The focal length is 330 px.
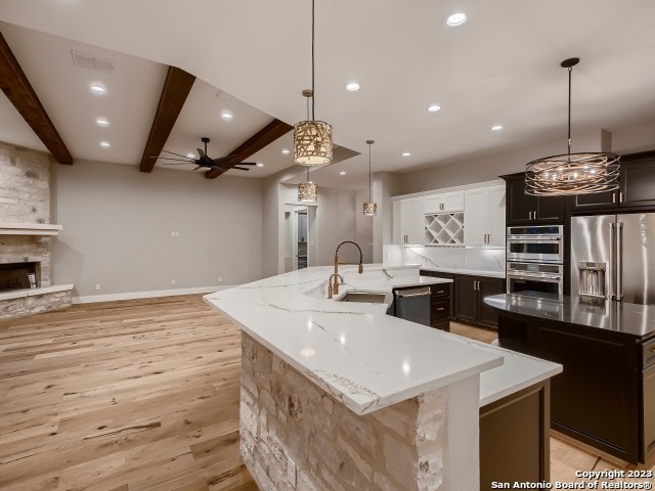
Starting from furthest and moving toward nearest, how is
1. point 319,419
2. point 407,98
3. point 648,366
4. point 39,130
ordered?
point 39,130 → point 407,98 → point 648,366 → point 319,419

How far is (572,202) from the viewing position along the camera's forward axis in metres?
4.31

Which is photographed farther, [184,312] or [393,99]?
[184,312]

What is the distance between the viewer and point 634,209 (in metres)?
3.77

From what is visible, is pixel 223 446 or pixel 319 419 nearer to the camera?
pixel 319 419

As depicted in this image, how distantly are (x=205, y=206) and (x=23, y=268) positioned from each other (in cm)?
381

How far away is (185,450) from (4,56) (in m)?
3.66

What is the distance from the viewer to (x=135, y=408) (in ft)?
9.14

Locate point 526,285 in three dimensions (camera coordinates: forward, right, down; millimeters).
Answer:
(4855, 2945, 598)

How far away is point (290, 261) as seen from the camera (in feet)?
29.4

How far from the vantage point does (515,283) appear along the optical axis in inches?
195

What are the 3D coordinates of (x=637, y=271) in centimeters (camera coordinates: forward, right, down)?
(371, 350, 29)

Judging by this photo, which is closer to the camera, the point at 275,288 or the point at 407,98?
the point at 275,288

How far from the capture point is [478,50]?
2627mm

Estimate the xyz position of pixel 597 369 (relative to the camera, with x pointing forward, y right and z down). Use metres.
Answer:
(2.16, 1.78, 0.82)

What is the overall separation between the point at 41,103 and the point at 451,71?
15.9 feet

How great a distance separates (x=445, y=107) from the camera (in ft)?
12.3

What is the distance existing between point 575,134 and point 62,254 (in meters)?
9.53

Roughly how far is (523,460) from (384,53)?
2.81m

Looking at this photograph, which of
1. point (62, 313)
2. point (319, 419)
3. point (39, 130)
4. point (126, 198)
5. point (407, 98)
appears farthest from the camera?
point (126, 198)

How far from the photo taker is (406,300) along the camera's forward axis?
12.8ft

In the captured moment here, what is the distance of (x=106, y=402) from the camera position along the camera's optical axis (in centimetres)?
289

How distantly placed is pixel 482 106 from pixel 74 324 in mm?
6764
